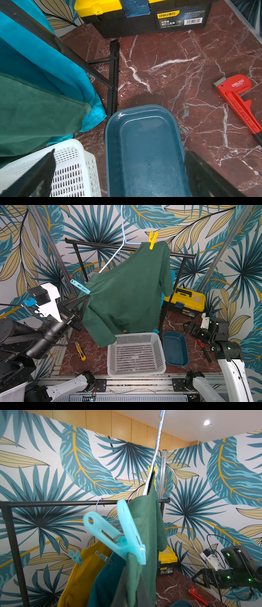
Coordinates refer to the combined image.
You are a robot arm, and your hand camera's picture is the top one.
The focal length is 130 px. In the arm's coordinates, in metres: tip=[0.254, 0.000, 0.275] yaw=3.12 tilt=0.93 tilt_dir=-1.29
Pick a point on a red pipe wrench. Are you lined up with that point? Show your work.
Red pipe wrench: at (236, 98)
Going straight down, the gripper lands at: (159, 149)
Gap right in the picture ≈ 0.172 m
Gap up in the picture ≈ 0.096 m
Picture right, in the arm's axes = (cos(yaw), sin(yaw)) = (cos(3.12), sin(3.12)) = (-1.000, 0.022)
Picture up, in the arm's axes = (-sin(yaw), cos(yaw)) = (-0.022, -1.000)
Move = gap right * picture right + gap up * picture up = 0.172 * (-1.000, 0.022) + 0.096 * (-0.022, -1.000) = (-0.174, -0.092) m
Target = tip + move = (0.254, 0.000) + (-0.174, -0.092) = (0.080, -0.092) m
Distance to move = sqrt((-0.174)^2 + (-0.092)^2) = 0.197 m
Lined up (within 0.02 m)? 0.197 >= 0.02, so no
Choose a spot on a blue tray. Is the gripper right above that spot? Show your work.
Blue tray: at (143, 110)
Going straight down, the gripper lands at: (159, 149)
Gap right in the picture ≈ -0.023 m
Gap up in the picture ≈ 0.079 m
Picture right, in the arm's axes = (cos(yaw), sin(yaw)) = (cos(3.12), sin(3.12)) = (-1.000, 0.022)
Picture up, in the arm's axes = (-sin(yaw), cos(yaw)) = (-0.022, -1.000)
Move = gap right * picture right + gap up * picture up = -0.023 * (-1.000, 0.022) + 0.079 * (-0.022, -1.000) = (0.021, -0.080) m
Target = tip + move = (0.254, 0.000) + (0.021, -0.080) = (0.275, -0.080) m
Distance to move = sqrt(0.021^2 + (-0.080)^2) = 0.083 m
Lined up (within 0.02 m)? 0.083 >= 0.02, so no
